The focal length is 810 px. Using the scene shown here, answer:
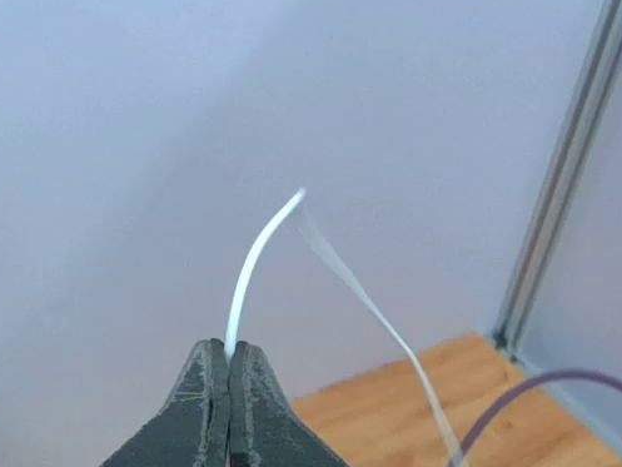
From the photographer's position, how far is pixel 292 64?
0.716m

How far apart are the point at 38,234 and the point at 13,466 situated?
0.903 feet

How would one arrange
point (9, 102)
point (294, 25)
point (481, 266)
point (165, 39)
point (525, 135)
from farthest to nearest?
point (481, 266), point (525, 135), point (294, 25), point (165, 39), point (9, 102)

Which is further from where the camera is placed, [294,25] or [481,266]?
[481,266]

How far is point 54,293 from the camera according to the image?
69.8 cm

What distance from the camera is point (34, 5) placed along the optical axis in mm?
557

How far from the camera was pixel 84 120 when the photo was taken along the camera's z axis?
2.054 feet

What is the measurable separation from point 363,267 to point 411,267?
7.9 centimetres

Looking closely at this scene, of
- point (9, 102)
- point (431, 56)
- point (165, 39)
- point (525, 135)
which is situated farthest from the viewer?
point (525, 135)

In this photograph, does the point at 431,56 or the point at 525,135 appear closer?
the point at 431,56

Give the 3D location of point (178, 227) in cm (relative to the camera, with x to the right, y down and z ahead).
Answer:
(-12.3, -0.5, 74.0)

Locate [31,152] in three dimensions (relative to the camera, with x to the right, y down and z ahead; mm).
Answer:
(-217, -63, 614)

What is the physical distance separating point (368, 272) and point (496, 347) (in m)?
0.326

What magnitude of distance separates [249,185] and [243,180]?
0.035 feet

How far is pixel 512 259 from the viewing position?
110.6 centimetres

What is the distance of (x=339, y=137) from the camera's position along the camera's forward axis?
79.7 centimetres

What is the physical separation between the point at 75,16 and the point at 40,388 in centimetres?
35.8

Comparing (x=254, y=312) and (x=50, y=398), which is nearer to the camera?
(x=50, y=398)

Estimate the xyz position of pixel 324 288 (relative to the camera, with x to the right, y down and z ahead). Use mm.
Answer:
(13, 62, 911)

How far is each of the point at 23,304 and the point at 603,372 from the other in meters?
0.724

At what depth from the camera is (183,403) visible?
0.109 m

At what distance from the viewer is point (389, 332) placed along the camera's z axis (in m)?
0.999

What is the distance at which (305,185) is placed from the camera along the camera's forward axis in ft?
2.651
